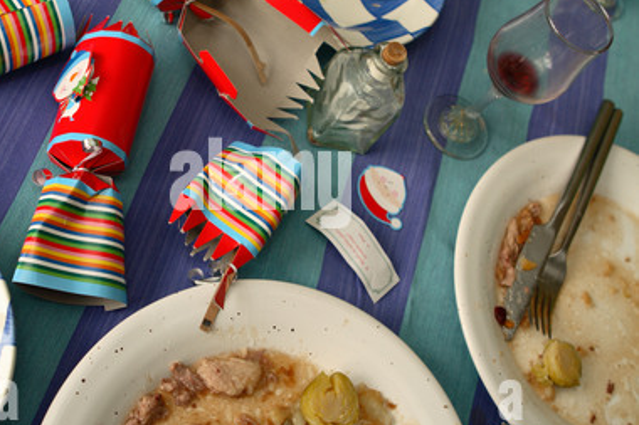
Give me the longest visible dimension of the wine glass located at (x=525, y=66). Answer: Measured end to end, the wine glass located at (x=525, y=66) is approximately 14.8 cm.
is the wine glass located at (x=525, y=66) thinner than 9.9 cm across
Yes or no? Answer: yes
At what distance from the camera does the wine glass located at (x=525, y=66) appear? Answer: Relative to the camera, the wine glass located at (x=525, y=66) sits at a depth of 55.0 cm.
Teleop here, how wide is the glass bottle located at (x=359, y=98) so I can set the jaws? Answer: A grasp on the glass bottle located at (x=359, y=98) requires a jaw opening of about 5.9 cm.
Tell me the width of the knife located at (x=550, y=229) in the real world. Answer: For the knife located at (x=550, y=229), the width is 1.7 cm.
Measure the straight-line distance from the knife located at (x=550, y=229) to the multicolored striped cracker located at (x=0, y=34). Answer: distance from the knife located at (x=550, y=229) to the multicolored striped cracker located at (x=0, y=34) is roughly 40.3 cm
